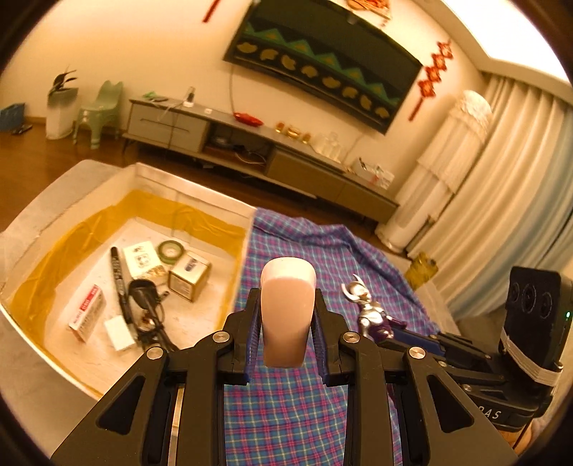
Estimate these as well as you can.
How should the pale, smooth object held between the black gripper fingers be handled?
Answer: It should be held with a steady, moderate grip so that it neither slips nor becomes deformed.
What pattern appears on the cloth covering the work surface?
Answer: The cloth has a plaid pattern of crossing lines.
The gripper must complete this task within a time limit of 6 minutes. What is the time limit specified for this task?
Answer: 6 minutes.
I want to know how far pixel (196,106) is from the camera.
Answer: I'd estimate 50.8in.
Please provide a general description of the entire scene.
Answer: The photo shows an indoor room with a cloth-covered work surface in the foreground, on which an open box holds several small items. Black gripper fingers hold a pale object, and another piece of black robotic equipment is visible at the right. In the background are a long low cabinet, a large covered screen on the wall, and light-coloured curtains.
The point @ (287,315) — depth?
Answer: About 3.8in from the camera.
